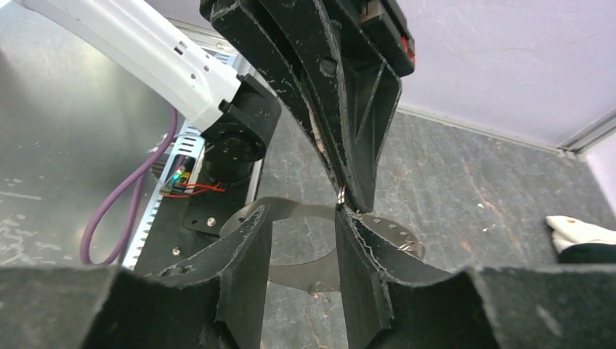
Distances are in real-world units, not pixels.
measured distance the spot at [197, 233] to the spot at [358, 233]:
33 cm.
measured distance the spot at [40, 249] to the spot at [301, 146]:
35 cm.
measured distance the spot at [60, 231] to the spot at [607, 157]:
101 cm.
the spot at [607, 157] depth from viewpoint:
69 cm.
